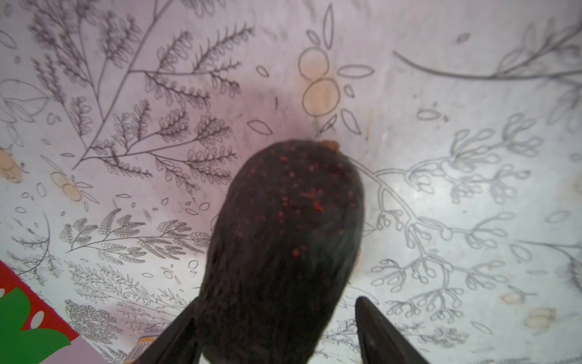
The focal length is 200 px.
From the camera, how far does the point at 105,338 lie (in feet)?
0.611

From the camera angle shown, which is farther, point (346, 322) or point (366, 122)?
point (346, 322)

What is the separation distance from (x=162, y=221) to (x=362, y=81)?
0.111m

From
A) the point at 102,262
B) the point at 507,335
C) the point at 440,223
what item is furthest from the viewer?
the point at 102,262

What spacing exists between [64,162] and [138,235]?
4.9cm

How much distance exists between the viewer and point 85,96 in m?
0.085

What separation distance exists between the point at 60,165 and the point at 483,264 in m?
0.207

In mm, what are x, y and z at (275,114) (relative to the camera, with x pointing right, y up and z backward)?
(-3, 26, -76)

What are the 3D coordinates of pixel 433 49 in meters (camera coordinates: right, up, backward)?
(0.045, 0.039, -0.060)

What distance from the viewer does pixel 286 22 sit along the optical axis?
0.208ft

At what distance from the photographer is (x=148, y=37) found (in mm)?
72

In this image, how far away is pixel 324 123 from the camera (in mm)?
74

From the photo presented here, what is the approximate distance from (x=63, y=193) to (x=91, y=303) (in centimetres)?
10.1

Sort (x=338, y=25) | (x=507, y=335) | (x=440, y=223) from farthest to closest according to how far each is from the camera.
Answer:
(x=507, y=335)
(x=440, y=223)
(x=338, y=25)

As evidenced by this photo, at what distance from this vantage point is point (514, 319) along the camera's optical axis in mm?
98

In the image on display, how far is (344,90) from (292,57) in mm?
20

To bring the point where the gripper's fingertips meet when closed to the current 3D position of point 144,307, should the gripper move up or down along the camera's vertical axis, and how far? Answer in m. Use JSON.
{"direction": "down", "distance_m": 0.031}

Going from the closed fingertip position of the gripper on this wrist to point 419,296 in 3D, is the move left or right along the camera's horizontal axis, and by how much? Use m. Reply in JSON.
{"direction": "right", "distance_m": 0.070}

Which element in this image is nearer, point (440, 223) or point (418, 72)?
point (418, 72)

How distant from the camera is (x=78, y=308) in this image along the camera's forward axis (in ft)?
0.556

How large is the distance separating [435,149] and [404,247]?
42 mm

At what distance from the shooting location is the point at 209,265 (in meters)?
0.071

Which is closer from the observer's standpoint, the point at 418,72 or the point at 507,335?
the point at 418,72

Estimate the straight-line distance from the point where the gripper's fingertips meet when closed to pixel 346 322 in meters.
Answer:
0.051

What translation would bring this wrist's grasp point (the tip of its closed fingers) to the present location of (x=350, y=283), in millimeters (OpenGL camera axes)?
(36, 5, -12)

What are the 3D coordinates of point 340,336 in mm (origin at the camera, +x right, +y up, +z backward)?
(36, -85, -127)

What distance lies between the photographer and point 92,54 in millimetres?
77
